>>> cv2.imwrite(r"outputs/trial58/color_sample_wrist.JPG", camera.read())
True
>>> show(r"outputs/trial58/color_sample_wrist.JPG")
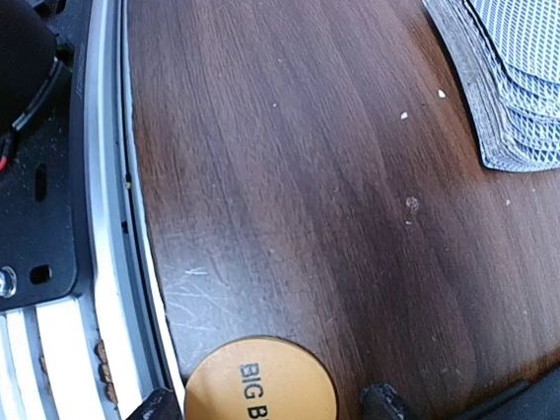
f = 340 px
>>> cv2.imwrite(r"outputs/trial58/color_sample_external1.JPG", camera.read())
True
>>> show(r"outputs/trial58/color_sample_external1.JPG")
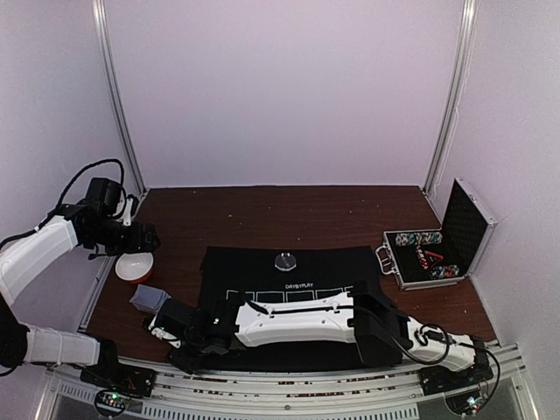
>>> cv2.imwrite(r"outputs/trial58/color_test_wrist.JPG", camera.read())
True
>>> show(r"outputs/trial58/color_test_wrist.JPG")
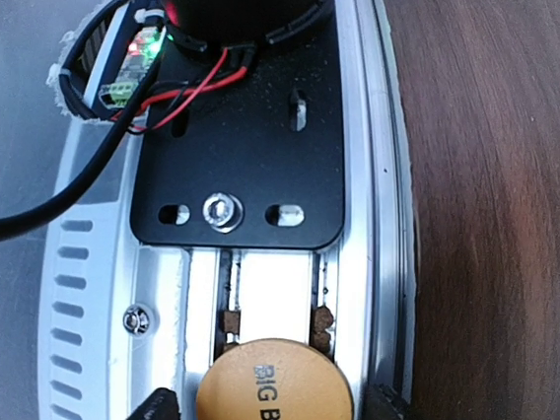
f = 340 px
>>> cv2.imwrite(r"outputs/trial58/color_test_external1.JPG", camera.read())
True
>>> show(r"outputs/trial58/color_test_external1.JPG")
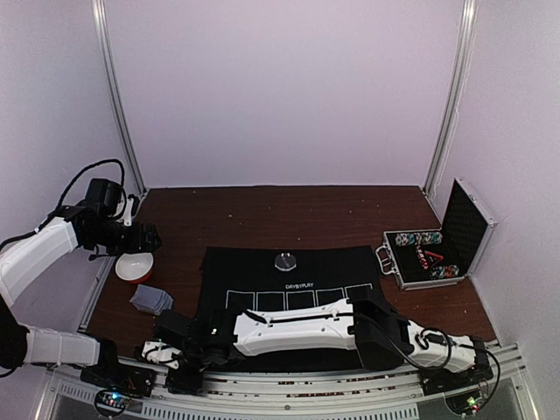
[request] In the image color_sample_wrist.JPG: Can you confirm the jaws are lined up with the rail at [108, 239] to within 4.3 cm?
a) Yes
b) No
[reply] b) No
